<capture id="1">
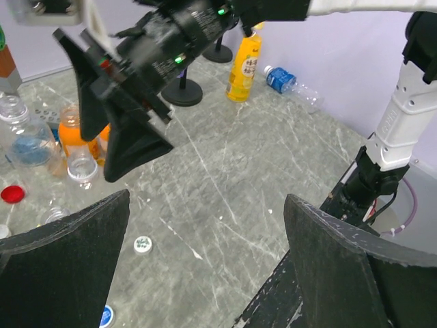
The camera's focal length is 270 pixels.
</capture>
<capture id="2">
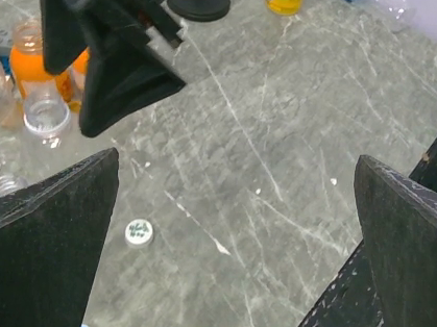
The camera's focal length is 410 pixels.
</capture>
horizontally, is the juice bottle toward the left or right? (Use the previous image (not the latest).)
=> left
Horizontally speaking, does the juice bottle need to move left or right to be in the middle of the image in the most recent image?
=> right
